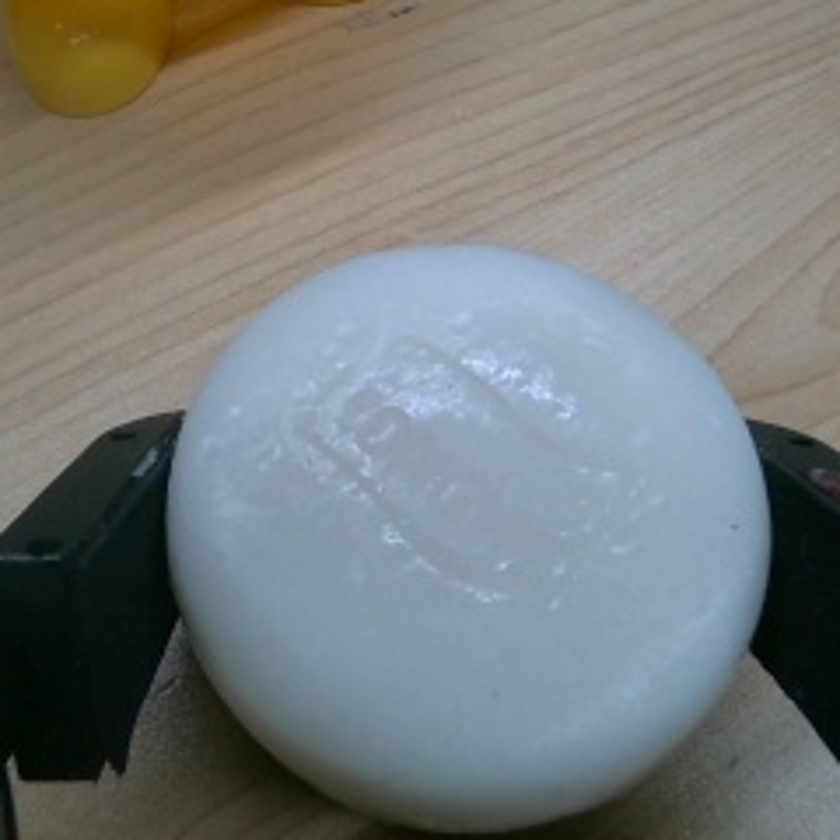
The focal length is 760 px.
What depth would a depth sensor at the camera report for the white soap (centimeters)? 7.2
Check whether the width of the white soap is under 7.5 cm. yes
